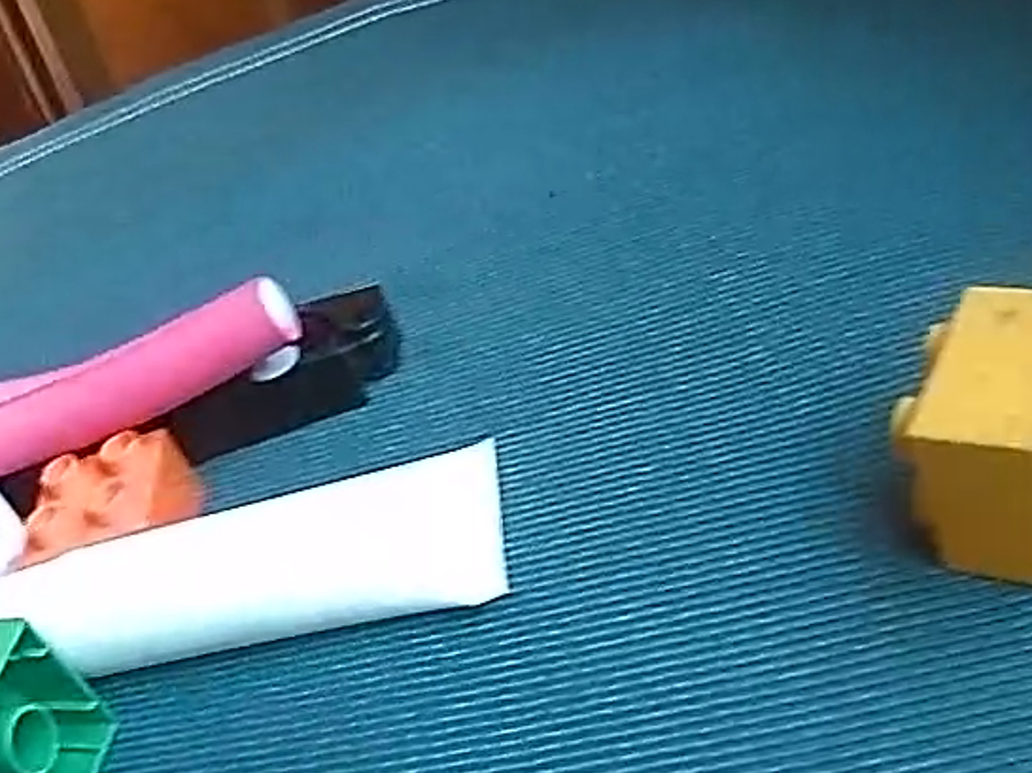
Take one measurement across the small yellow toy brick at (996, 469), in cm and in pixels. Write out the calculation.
True size ≈ 4.3 cm
Opposite edges: (989, 579), (1010, 287)
Size in the image = √((1010 − 989)² + (579 − 287)²) = 293 px
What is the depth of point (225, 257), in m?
0.327
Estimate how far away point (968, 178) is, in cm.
25.0
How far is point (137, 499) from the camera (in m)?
0.216
